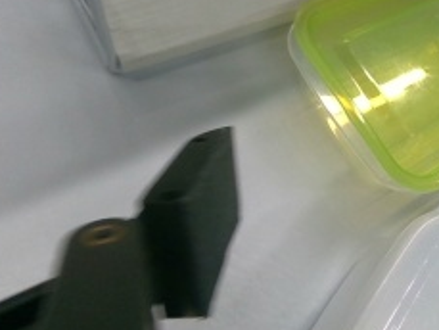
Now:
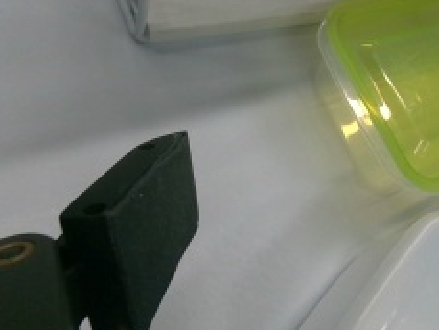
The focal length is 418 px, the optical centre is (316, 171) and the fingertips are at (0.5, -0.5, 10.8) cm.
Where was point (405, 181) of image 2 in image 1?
[393, 182]
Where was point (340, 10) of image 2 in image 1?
[310, 9]
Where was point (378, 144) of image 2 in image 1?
[361, 147]
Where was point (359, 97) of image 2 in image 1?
[336, 99]
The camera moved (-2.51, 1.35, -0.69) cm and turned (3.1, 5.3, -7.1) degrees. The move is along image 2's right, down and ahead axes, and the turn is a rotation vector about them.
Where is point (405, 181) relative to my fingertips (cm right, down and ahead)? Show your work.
Match in image 1: (393, 182)
Lens distortion: small
Without the rotation = (393, 182) rotated by (-3.1, -5.3, 7.1) degrees = (351, 211)
Parallax in x = 351 − 405 = -54 px
Pixels from centre = 351 − 316 = 35 px
Depth = (focal length × move right − pixels from centre × move ahead) ÷ parallax = (418 × (-2.51) − 35 × (-0.69)) ÷ (-54) = (-1049.18 − (-24.15)) ÷ (-54) = -1025.03 ÷ (-54) = 19.0 cm
Right of the camera = (x − centre x) × depth ÷ focal length = (405 − 316) × 19.0 ÷ 418 = 4.0 cm
Down from the camera = (y − centre y) × depth ÷ focal length = (181 − 171) × 19.0 ÷ 418 = 0.5 cm
Offset = (right, down, depth) − fingertips = (4.0, 0.5, 19.0) − (0.5, -0.5, 10.8) = (3.5, 1.0, 8.2) cm
Between the fingers? no
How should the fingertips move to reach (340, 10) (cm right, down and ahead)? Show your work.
Match in image 1: (310, 9)
Lens distortion: small
Without the rotation = (310, 9) rotated by (-3.1, -5.3, 7.1) degrees = (290, 32)
Parallax in x = 290 − 340 = -50 px
Pixels from centre = 290 − 316 = -26 px
Depth = (focal length × move right − pixels from centre × move ahead) ÷ parallax = (418 × (-2.51) − (-26) × (-0.69)) ÷ (-50) = (-1049.18 − 17.94) ÷ (-50) = -1067.12 ÷ (-50) = 21.3 cm
Right of the camera = (x − centre x) × depth ÷ focal length = (340 − 316) × 21.3 ÷ 418 = 1.2 cm
Down from the camera = (y − centre y) × depth ÷ focal length = (10 − 171) × 21.3 ÷ 418 = -8.2 cm
Offset = (right, down, depth) − fingertips = (1.2, -8.2, 21.3) − (0.5, -0.5, 10.8) = (0.7, -7.7, 10.5) cm
Between the fingers? no
